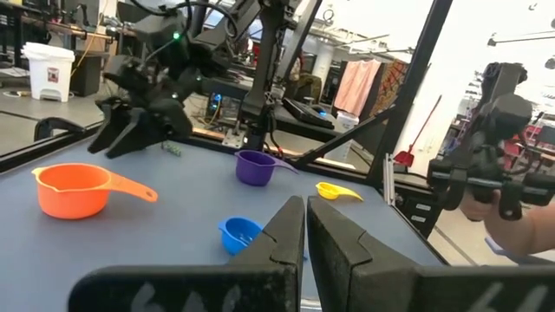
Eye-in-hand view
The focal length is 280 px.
left or right of the gripper, the orange cup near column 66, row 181? Answer in a sentence. Answer: From the hand's current position, the orange cup is to the left.
Distance the end effector must still advance to draw even with the orange cup? Answer in a sentence. Answer: The approach-axis offset between the TCP and the orange cup is 24.1 centimeters.
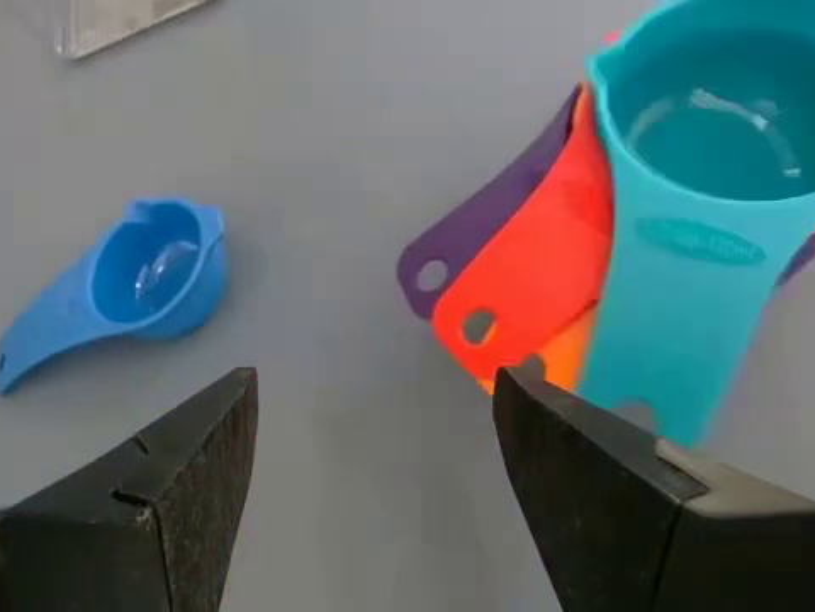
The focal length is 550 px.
left or right of the gripper, the blue measuring cup near column 737, row 82? Answer in a sentence. Answer: From the hand's current position, the blue measuring cup near column 737, row 82 is to the right.
Distance the end effector must still advance to draw even with the blue measuring cup near column 737, row 82? Answer in a sentence. Answer: The approach-axis offset between the TCP and the blue measuring cup near column 737, row 82 is 8.5 centimeters.
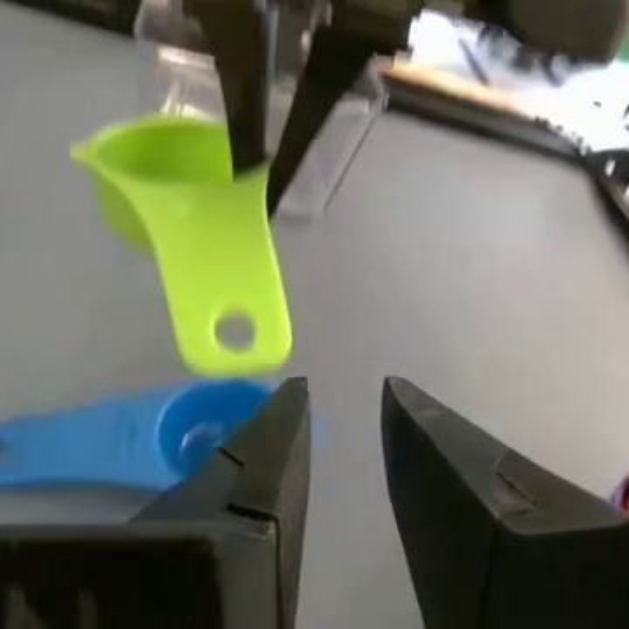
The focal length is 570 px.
left or right of the gripper, the blue measuring cup near column 135, row 439? Answer in a sentence. Answer: From the hand's current position, the blue measuring cup near column 135, row 439 is to the left.
Distance the end effector must still advance to draw even with the blue measuring cup near column 135, row 439? Answer in a sentence. Answer: The approach-axis offset between the TCP and the blue measuring cup near column 135, row 439 is 10.0 centimeters.
